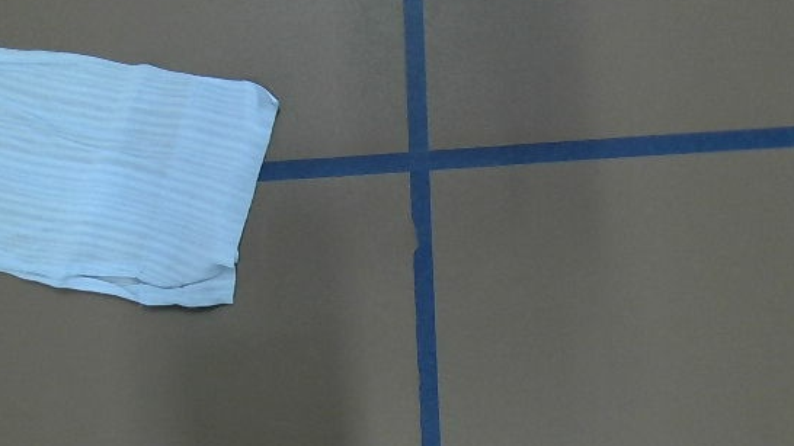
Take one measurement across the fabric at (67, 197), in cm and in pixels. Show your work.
Real size ≈ 12.2 cm
Endpoints: (53, 284), (91, 56)
Size in pixels = √((91 − 53)² + (284 − 56)²) = 231 px
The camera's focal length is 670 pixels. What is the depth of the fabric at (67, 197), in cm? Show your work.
Depth = focal length × real size ÷ size in pixels = 670 × 12.2 ÷ 231 = 35.4 cm
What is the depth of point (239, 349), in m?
0.349
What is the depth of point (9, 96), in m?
0.359
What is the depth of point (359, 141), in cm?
34.3
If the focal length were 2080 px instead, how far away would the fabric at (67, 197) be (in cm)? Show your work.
Depth = focal length × real size ÷ size in pixels = 2080 × 12.2 ÷ 231 = 109.9 cm
